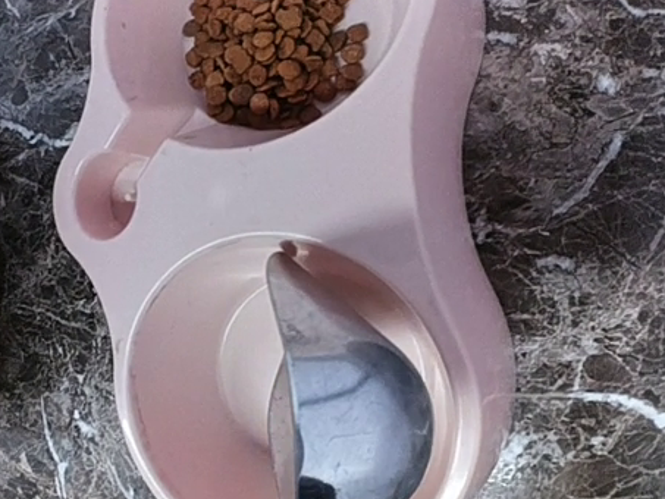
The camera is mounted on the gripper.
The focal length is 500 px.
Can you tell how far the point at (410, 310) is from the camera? 14.5 cm
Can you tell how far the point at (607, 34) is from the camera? 16.7 cm
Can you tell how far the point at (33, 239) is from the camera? 25.6 cm
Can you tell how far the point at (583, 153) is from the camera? 17.3 cm
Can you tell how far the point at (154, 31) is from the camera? 19.1 cm
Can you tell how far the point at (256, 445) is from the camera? 21.4 cm
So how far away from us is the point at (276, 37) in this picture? 18.3 cm
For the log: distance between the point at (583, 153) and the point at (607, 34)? 5.0 cm
